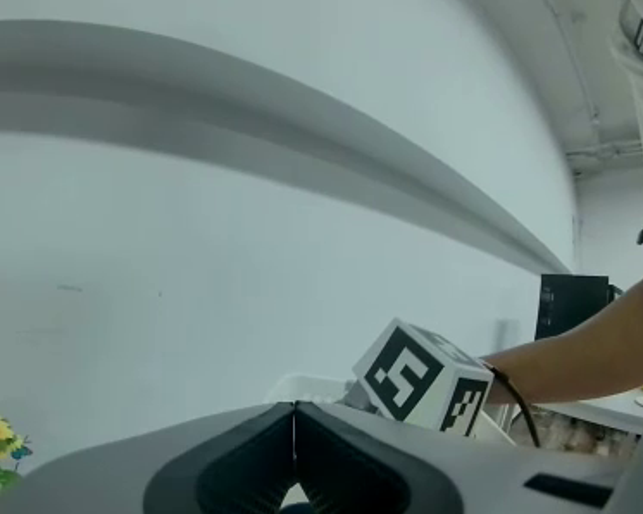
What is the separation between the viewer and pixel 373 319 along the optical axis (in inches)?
29.48

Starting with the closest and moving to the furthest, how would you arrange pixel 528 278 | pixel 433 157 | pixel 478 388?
pixel 478 388 → pixel 433 157 → pixel 528 278

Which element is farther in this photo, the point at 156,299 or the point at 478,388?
the point at 156,299

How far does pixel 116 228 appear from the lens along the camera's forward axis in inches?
16.00

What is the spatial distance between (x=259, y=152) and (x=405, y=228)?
19.81 inches

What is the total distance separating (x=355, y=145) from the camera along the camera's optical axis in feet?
2.203

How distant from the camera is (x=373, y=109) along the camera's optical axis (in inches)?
22.01

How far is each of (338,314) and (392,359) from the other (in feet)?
1.628

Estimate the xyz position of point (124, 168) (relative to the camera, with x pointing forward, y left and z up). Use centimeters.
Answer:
(41.1, 37.5, 17.8)

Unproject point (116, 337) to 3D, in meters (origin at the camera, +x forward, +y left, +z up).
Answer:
(0.404, 0.397, -0.155)

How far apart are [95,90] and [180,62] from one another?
0.637 feet

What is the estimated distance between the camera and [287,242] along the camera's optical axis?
59.8 cm

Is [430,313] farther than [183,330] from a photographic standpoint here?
Yes

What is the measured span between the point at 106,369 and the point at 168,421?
0.180 meters

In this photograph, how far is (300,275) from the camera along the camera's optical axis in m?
0.619

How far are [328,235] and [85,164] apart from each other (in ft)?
1.836

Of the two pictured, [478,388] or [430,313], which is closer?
[478,388]

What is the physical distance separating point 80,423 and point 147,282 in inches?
13.81

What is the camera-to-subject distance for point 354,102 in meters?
0.528

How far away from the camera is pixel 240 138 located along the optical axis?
0.536 meters

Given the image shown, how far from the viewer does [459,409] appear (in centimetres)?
15.0

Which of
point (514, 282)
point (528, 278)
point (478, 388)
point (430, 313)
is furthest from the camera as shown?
point (528, 278)

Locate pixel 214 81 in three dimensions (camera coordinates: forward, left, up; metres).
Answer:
(0.442, 0.205, 0.354)
